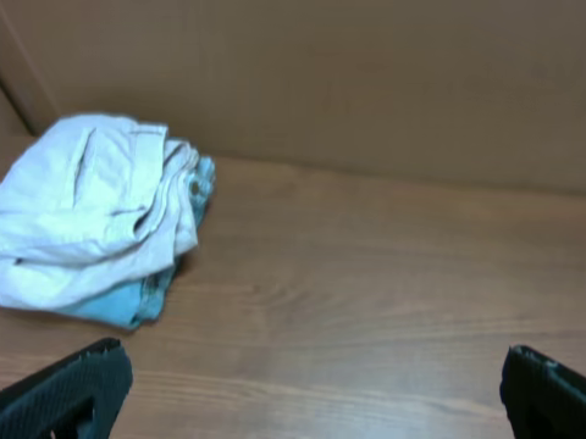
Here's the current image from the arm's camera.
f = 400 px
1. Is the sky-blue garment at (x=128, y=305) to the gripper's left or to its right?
Left
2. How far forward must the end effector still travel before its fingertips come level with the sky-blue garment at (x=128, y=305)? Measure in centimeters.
Around 28.2 cm
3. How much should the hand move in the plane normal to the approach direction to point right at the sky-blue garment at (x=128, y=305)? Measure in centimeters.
21.0 cm to the left; 20.7 cm down
